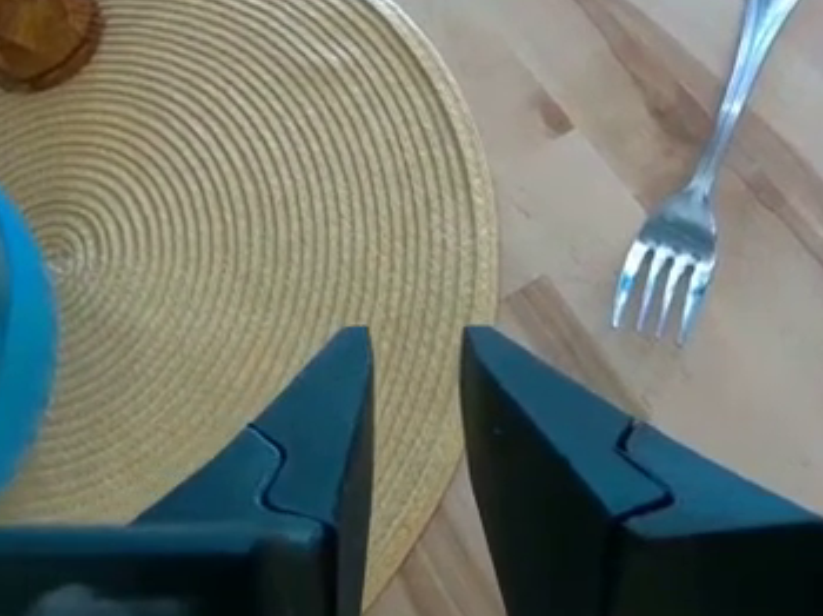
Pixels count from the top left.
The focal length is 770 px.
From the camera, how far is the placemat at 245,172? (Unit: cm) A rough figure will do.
around 32 centimeters
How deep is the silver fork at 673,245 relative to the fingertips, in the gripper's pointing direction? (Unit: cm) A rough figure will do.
around 16 centimeters
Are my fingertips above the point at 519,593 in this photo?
yes
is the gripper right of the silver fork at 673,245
no
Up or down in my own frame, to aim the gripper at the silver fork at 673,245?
down
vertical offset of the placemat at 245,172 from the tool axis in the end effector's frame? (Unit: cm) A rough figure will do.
3 centimeters down
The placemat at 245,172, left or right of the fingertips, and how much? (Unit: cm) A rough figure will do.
6 centimeters to the left
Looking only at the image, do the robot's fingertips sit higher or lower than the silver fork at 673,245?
lower
